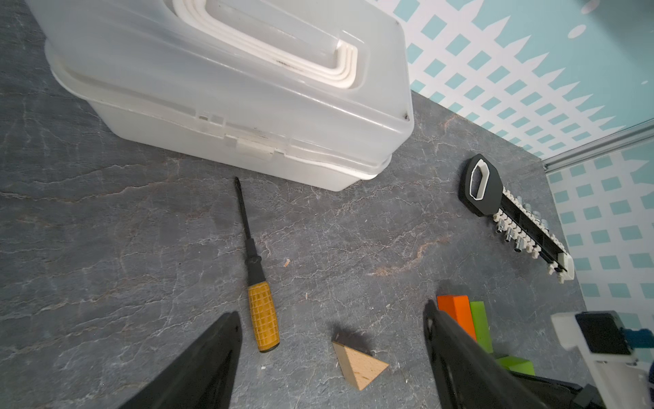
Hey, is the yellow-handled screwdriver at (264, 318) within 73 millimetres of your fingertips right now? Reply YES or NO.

NO

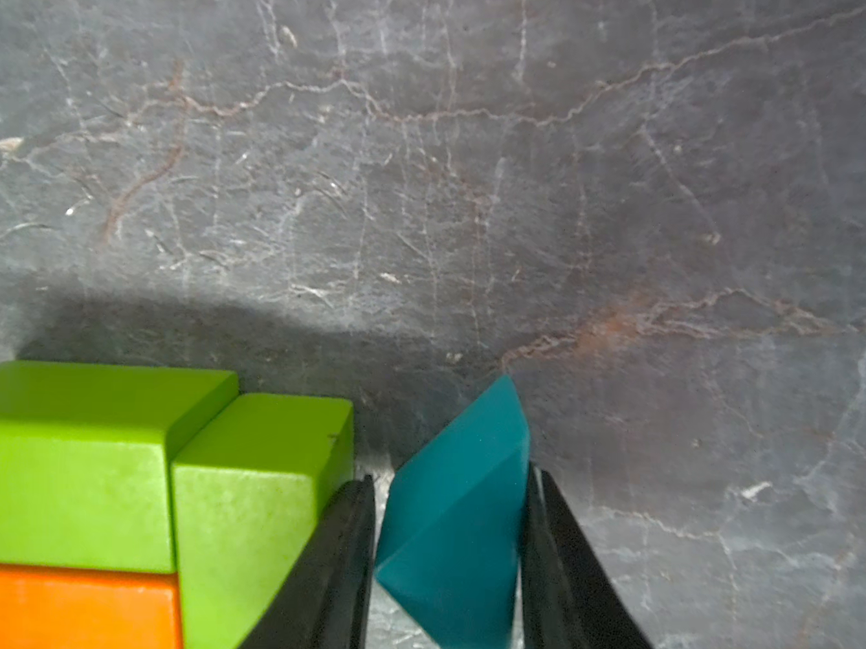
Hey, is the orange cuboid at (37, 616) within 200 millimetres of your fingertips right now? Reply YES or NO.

YES

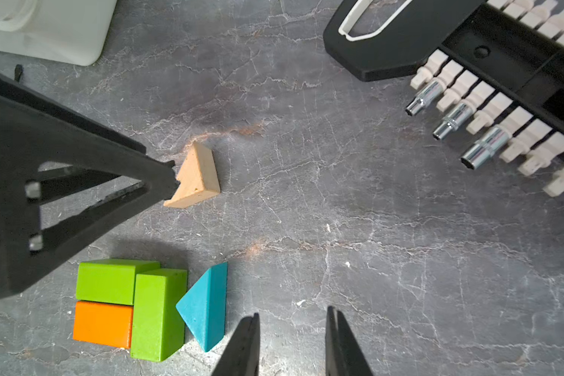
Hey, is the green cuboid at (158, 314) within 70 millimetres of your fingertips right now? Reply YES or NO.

NO

